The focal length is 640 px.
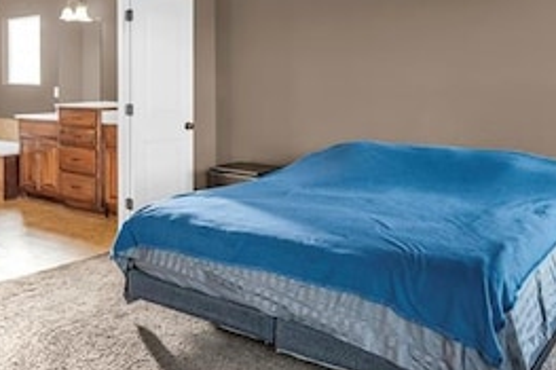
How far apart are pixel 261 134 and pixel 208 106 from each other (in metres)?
0.55

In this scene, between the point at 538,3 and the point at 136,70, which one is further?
the point at 136,70

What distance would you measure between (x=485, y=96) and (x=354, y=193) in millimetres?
1314

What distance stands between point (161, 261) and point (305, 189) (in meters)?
1.02

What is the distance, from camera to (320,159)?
425 centimetres

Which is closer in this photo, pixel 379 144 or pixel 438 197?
pixel 438 197

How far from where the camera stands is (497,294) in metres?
2.34

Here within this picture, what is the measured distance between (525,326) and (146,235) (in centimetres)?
169

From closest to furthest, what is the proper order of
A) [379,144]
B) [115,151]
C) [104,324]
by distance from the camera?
[104,324], [379,144], [115,151]

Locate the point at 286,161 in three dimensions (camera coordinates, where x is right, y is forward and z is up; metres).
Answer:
(0.05, 5.33, 0.21)

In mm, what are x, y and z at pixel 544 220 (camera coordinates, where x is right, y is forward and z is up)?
(1158, 2960, -139)

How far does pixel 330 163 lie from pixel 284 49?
1.43 metres

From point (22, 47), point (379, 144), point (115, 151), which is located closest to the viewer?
point (379, 144)

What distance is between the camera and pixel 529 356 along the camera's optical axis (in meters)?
2.53

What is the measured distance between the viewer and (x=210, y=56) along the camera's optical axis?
5525mm

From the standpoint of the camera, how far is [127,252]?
325 cm

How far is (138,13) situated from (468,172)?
2.69m

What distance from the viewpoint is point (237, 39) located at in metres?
5.43

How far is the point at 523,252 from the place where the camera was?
2.61 meters

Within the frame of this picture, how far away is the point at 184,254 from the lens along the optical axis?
3.01 m

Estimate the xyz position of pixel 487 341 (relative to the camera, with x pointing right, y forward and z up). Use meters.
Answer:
(0.69, 2.31, -0.51)

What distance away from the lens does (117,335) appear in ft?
10.9

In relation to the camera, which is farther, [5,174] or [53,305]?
[5,174]
